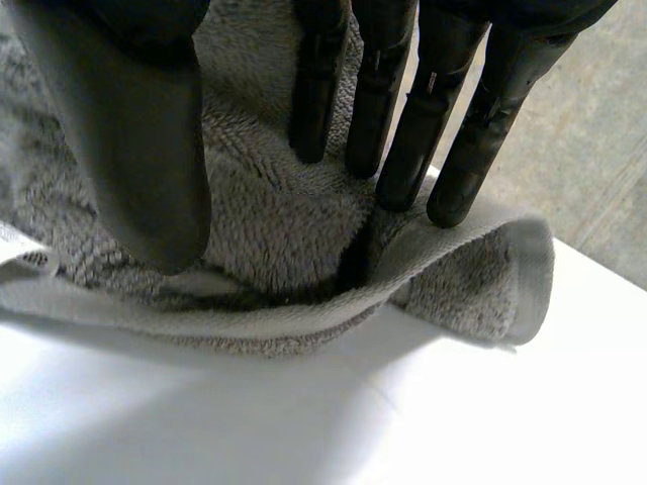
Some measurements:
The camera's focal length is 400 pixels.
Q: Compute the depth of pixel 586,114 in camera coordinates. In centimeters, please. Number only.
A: 55
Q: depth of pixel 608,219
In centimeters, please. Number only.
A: 55
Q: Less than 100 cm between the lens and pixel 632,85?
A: yes
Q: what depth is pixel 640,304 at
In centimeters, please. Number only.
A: 46
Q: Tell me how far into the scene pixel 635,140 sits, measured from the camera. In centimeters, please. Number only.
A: 52
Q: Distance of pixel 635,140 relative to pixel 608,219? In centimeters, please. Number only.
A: 11
